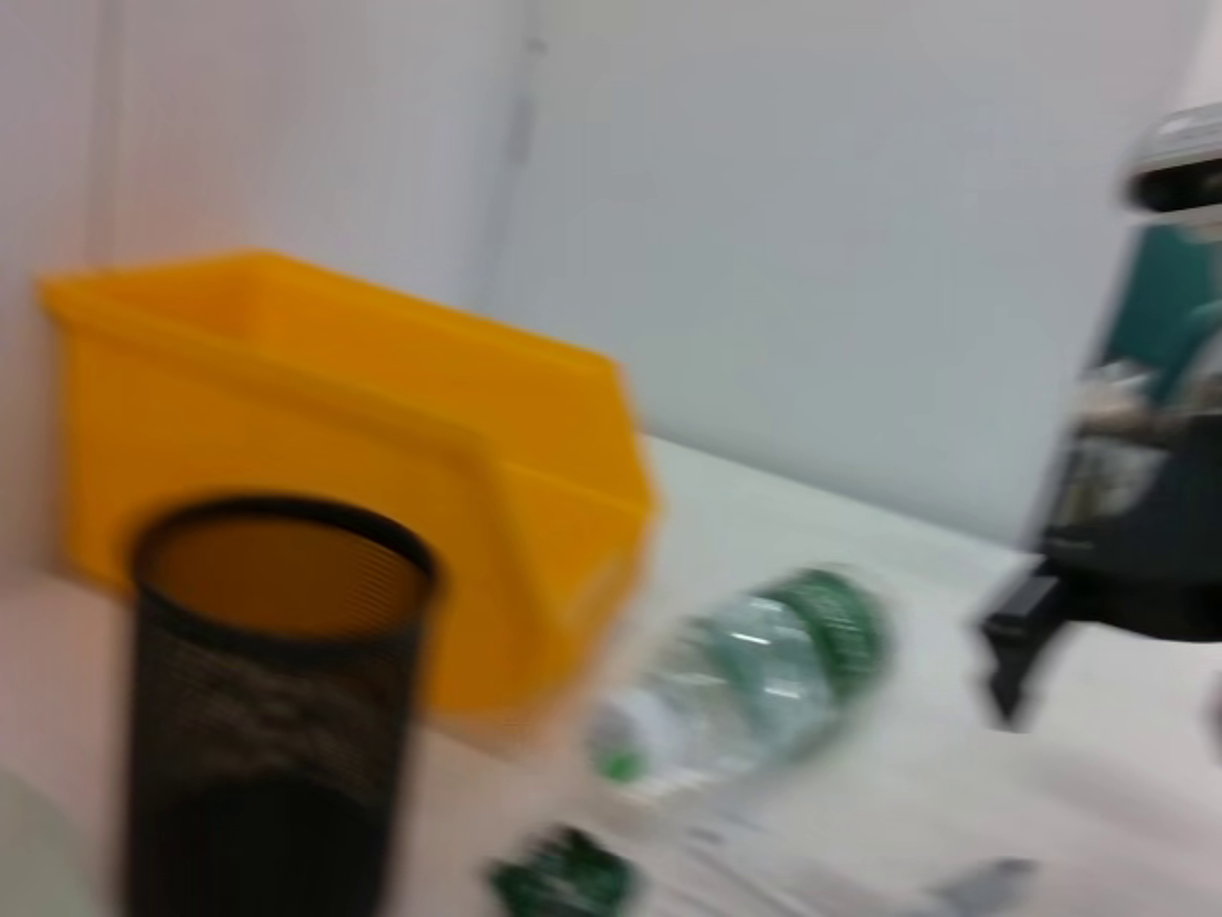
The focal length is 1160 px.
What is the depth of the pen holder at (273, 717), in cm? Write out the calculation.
Real size ≈ 7.0 cm
Edges: (131, 704), (413, 714)
Size in pixels = √((413 − 131)² + (714 − 704)²) = 282 px
Depth = focal length × real size ÷ size in pixels = 1160 × 7.0 ÷ 282 = 28.8 cm
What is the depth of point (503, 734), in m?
0.439
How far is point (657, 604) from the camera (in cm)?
57.4
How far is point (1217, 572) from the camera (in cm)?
28.0
